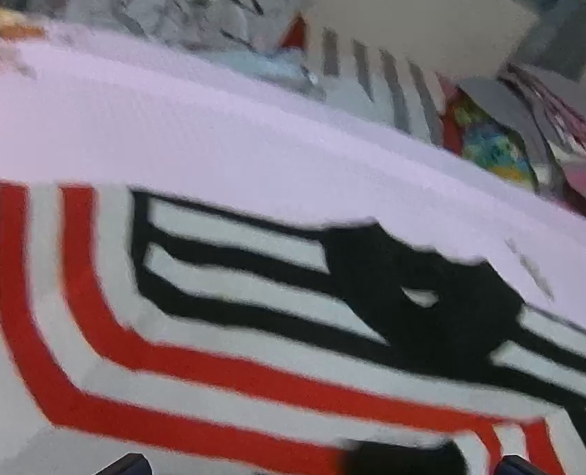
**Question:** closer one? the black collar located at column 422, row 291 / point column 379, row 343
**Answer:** point column 379, row 343

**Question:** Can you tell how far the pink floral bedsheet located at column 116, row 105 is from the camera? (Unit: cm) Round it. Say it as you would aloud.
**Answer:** thirty-eight centimetres

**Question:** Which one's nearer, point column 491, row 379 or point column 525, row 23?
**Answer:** point column 491, row 379

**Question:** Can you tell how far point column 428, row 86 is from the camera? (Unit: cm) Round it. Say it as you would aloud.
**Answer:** one hundred fifty-eight centimetres

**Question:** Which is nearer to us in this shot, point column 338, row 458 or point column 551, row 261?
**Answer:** point column 338, row 458

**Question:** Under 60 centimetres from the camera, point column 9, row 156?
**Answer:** yes

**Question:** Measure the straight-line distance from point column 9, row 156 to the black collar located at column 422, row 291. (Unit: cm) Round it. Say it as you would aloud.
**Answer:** twenty-eight centimetres

